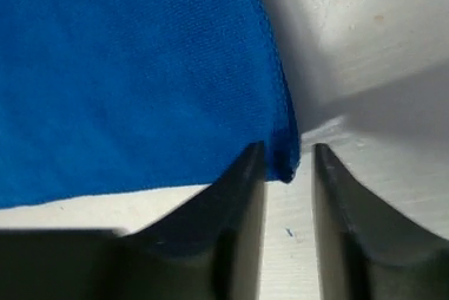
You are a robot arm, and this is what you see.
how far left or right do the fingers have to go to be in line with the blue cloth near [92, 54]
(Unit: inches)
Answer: 3.3 inches left
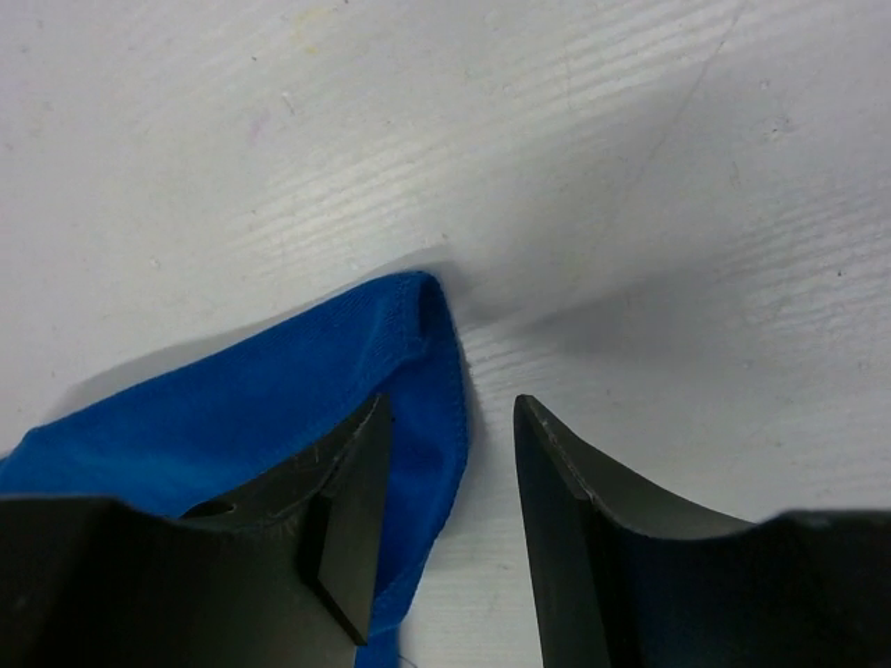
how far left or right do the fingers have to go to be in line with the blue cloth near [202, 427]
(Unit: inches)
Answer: 4.0 inches left
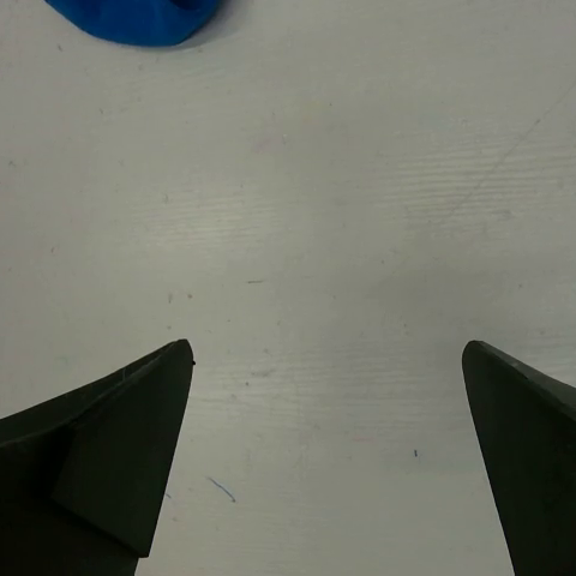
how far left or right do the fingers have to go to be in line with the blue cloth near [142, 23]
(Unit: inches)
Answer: 4.4 inches left
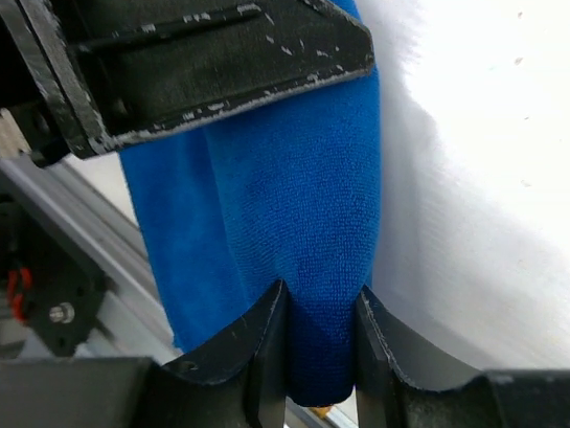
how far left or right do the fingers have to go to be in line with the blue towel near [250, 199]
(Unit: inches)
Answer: 0.9 inches left
